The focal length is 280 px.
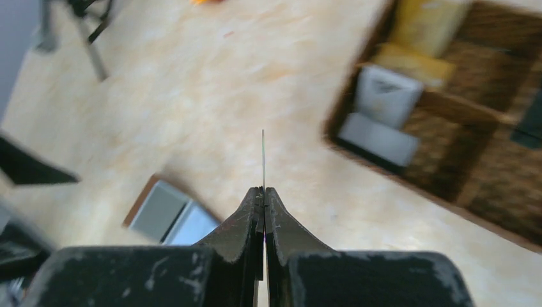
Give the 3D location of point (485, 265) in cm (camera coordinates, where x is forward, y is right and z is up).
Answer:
(30.8, 24.1, -12.4)

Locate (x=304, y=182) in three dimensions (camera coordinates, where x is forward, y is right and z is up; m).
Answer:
(0.381, 0.046, -0.037)

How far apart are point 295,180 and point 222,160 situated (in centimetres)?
11.9

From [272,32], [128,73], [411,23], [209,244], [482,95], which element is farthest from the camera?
[128,73]

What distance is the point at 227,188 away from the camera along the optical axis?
1.374 feet

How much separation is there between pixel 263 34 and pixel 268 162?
193mm

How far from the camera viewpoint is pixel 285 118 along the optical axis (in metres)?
0.397

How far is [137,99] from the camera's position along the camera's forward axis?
0.489m

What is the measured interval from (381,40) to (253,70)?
7.20 inches

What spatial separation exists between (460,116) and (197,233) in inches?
14.65

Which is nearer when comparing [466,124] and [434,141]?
[466,124]

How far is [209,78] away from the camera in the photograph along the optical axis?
44.2 cm

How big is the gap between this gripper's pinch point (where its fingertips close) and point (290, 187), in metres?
0.242

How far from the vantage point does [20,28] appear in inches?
23.69

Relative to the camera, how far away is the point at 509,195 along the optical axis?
0.303m

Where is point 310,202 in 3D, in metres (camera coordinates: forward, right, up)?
(0.377, 0.054, -0.064)

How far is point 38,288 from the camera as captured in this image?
0.101ft

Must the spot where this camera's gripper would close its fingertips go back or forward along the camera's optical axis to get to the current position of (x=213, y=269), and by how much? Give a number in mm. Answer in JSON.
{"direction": "back", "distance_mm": 112}

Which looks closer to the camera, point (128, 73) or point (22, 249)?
point (128, 73)

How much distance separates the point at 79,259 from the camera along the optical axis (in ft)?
0.108

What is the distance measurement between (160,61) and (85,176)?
26.1 cm

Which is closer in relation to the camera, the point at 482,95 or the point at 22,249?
the point at 482,95

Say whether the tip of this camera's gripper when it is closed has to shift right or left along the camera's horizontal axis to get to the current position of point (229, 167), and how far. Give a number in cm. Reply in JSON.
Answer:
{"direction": "left", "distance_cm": 5.9}

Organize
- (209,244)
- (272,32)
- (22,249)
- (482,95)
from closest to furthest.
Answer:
(209,244) < (482,95) < (272,32) < (22,249)

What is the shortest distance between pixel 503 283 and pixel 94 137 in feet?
2.142

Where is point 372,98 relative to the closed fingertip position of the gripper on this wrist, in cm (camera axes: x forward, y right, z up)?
(16.6, 12.0, 8.5)

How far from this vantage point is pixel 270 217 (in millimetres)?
101
